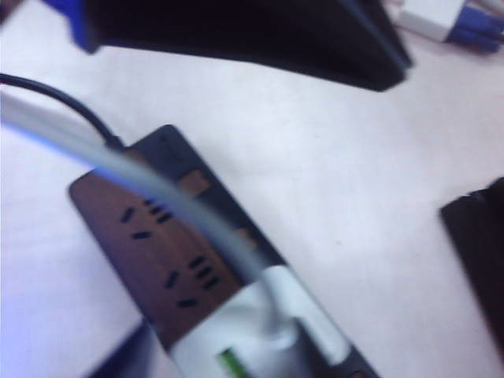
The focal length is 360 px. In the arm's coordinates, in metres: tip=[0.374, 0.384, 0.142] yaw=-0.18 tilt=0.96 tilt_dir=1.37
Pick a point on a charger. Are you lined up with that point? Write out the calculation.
Charger: at (260, 331)
Where the gripper would land if it went straight down: (233, 333)
Offset right in the image ≈ 0.012 m
Offset up in the image ≈ 0.000 m
Image right, in the arm's axes = (cos(yaw), sin(yaw)) = (cos(-0.18), sin(-0.18)) = (0.984, -0.179)
Image up, in the arm's axes = (-sin(yaw), cos(yaw)) = (0.179, 0.984)
Move = offset right × image right + offset up × image up = 0.012 × (0.984, -0.179) + 0.000 × (0.179, 0.984) = (0.012, -0.002) m
New position = tip + move = (0.374, 0.384) + (0.012, -0.002) = (0.386, 0.382) m
Length of the move = √(0.012² + (-0.002)²) = 0.012 m
Lined up (within 0.02 m)? 0.012 < 0.02, so yes
